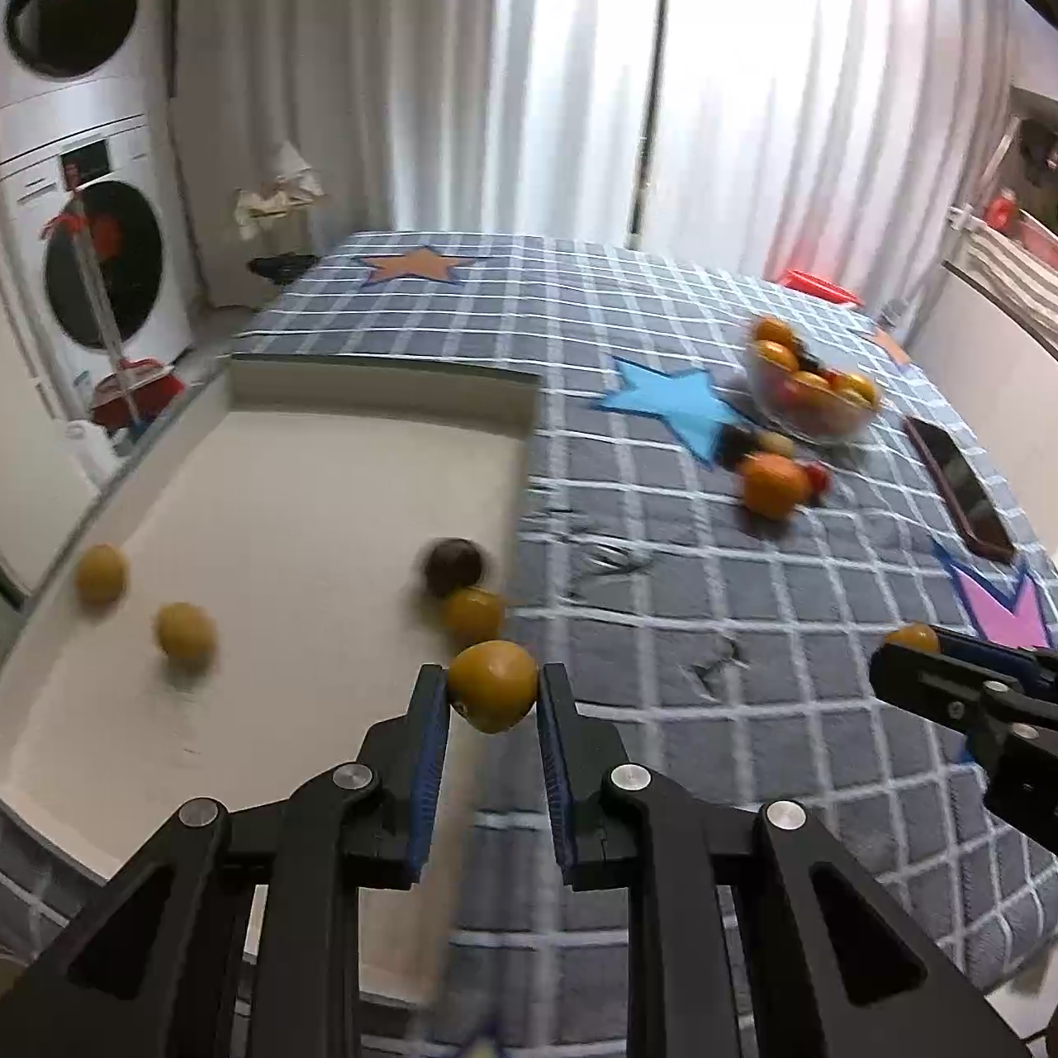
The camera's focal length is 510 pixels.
If this photo were mirrored left-to-right, would the yellow fruit at column 495, row 676 appear on the left or right of the small orange fruit at column 775, row 486? right
If the picture were gradually cropped from its right side, which of the small orange fruit at column 775, row 486 or the yellow fruit at column 495, row 676 would survive longer? the yellow fruit
